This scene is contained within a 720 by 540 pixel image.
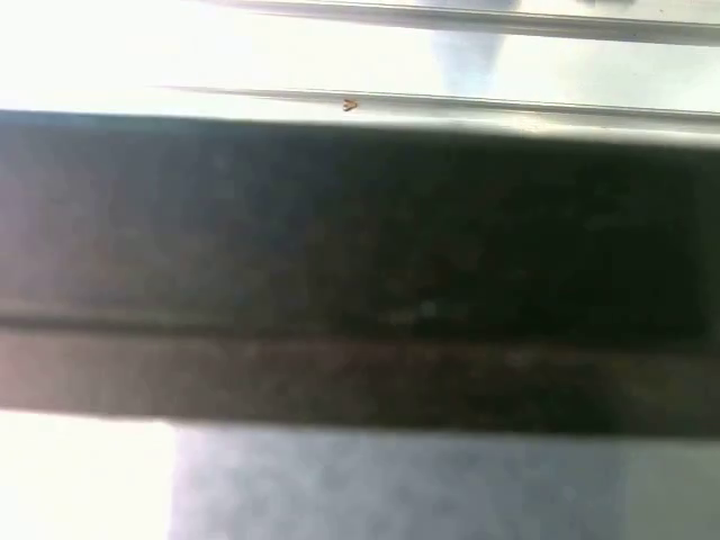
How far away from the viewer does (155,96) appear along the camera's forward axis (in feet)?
0.640

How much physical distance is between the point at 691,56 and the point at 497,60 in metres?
0.084

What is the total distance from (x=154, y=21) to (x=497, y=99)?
0.155 m

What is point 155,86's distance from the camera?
7.67 inches

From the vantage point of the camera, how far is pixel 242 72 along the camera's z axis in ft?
0.638

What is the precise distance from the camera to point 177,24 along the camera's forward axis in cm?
19.5

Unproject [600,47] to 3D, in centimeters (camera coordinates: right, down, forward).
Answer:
(10.7, -10.0, 19.5)

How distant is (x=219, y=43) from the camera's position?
195 millimetres

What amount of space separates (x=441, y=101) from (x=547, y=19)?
0.060m

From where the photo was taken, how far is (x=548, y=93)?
0.194 metres

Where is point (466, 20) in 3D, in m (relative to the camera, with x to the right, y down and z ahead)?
(0.048, -0.112, 0.196)

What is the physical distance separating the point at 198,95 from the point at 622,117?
0.188m

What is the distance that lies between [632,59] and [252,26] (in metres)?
0.168

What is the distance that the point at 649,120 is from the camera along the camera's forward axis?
19.5 centimetres

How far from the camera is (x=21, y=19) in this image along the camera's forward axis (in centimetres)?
19.9

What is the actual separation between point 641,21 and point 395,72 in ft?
0.365

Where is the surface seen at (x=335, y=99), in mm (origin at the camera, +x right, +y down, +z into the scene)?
(-10, -78, 199)

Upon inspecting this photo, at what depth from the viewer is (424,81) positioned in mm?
194
